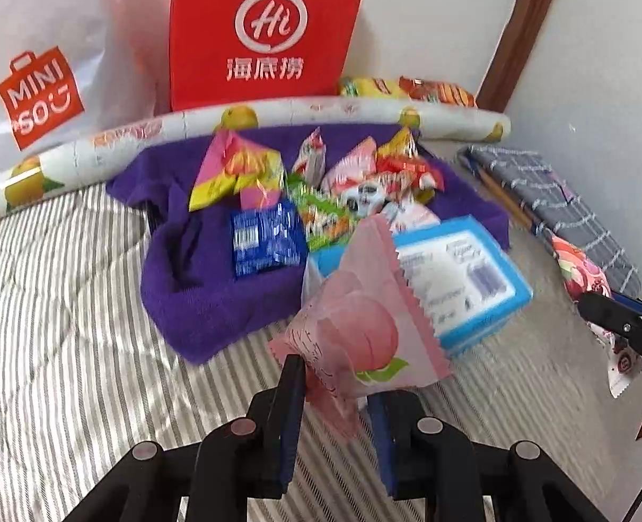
The nearer to the camera, of the purple towel at (213, 295) and the pink peach snack packet at (364, 321), is the pink peach snack packet.
The blue box at (456, 278) lies at roughly 20.3 cm from the camera.
From the look of it, the fruit-print roll at (286, 120) is 35.2 cm from the camera.
From the look of it, the red paper bag at (261, 19) is 29.1 cm from the camera.
The vector from the red paper bag at (261, 19) to the fruit-print roll at (286, 120) has a length of 13.1 cm.
